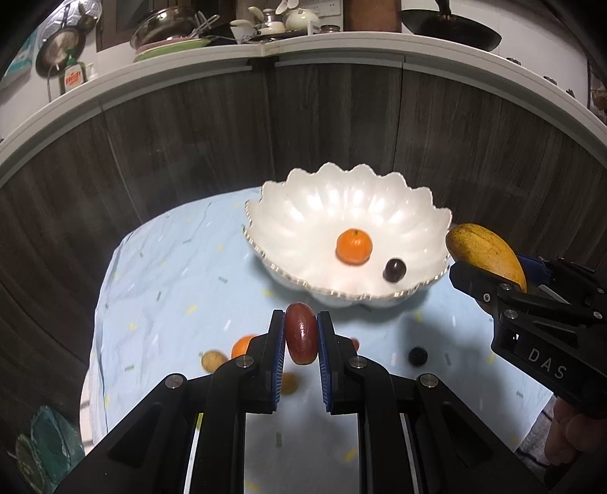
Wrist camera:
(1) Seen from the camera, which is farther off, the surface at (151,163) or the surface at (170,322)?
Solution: The surface at (151,163)
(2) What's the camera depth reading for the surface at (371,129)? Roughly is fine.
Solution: Roughly 45 cm
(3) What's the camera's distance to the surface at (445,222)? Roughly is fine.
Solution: Roughly 28 cm
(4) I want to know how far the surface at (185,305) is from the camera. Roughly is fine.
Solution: Roughly 27 cm
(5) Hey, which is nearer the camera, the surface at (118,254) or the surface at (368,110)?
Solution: The surface at (118,254)
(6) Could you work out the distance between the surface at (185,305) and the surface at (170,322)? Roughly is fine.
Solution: Roughly 3 cm
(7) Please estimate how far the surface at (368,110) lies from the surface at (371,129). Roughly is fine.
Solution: Roughly 5 cm
